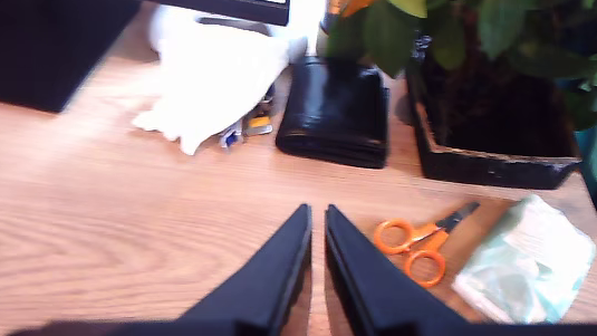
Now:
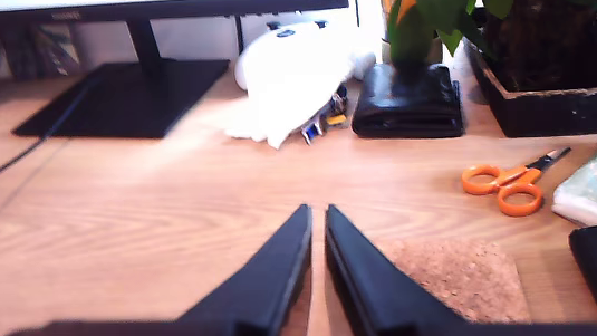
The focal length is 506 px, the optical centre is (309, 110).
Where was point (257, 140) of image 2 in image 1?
[169, 138]
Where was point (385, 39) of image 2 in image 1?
[323, 27]
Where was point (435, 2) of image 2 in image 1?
[385, 47]
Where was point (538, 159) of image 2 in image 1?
[448, 215]
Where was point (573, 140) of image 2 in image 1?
[484, 192]
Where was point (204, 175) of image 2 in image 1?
[107, 182]
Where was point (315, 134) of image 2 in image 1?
[234, 140]
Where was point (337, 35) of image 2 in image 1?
hidden
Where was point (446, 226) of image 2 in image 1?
hidden
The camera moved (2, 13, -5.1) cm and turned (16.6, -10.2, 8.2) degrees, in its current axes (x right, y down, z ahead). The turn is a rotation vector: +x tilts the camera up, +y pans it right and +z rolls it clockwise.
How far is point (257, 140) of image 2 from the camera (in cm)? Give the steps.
In image 1: (169, 138)
Lens distortion: small
Without the rotation = (169, 138) rotated by (-16.6, 10.2, -8.2) degrees = (273, 303)
Parallax in y = 303 − 140 = 163 px
Pixels from centre = 303 − 110 = 193 px
Depth = (focal length × move down − pixels from centre × move ahead) / parallax = (506 × 13 − 193 × (-5.1)) / 163 = (6578 − (-984.3)) / 163 = 7562.3 / 163 = 46.4 cm
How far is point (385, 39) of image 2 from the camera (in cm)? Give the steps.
In image 1: (323, 27)
Lens distortion: small
Without the rotation = (323, 27) rotated by (-16.6, 10.2, -8.2) degrees = (413, 167)
Parallax in y = 167 − 39 = 128 px
Pixels from centre = 167 − 110 = 57 px
Depth = (focal length × move down − pixels from centre × move ahead) / parallax = (506 × 13 − 57 × (-5.1)) / 128 = (6578 − (-290.7)) / 128 = 6868.7 / 128 = 53.7 cm
